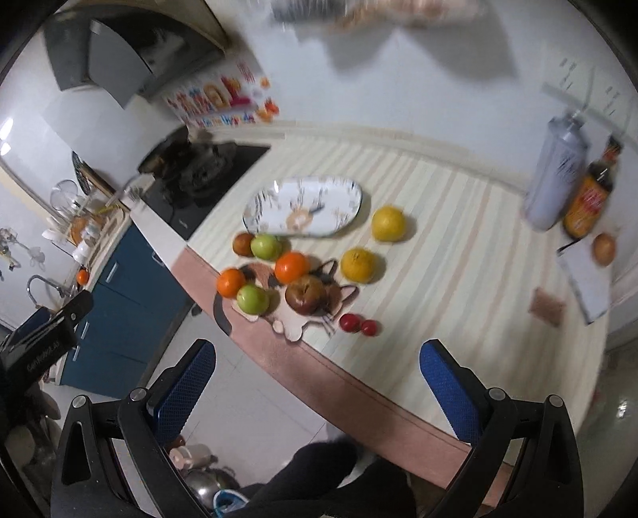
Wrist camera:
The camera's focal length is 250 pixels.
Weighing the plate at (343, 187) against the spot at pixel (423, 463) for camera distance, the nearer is the spot at pixel (423, 463).
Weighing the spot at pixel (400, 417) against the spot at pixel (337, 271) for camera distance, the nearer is the spot at pixel (400, 417).
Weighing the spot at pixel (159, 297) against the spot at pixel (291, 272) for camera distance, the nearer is the spot at pixel (291, 272).
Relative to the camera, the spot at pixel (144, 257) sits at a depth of 111.0 centimetres.
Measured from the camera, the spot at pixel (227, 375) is 121.6 centimetres away.
